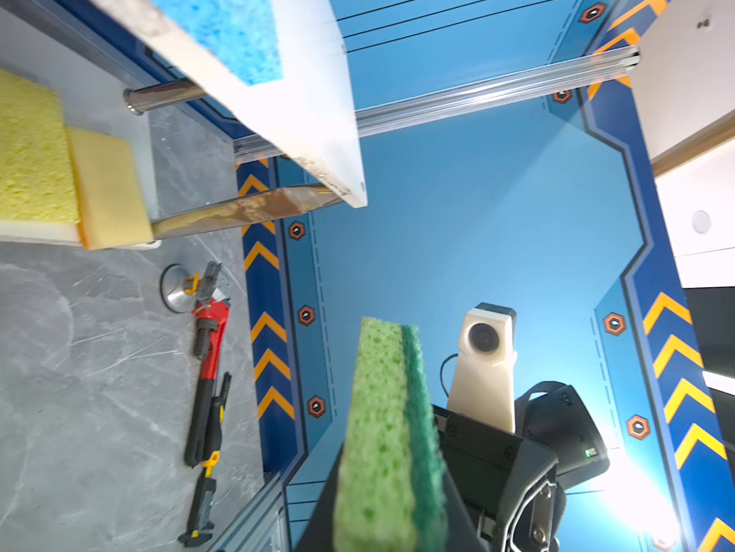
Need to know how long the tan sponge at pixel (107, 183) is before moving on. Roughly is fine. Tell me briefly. The longest side of the tan sponge at pixel (107, 183) is approximately 116 mm.
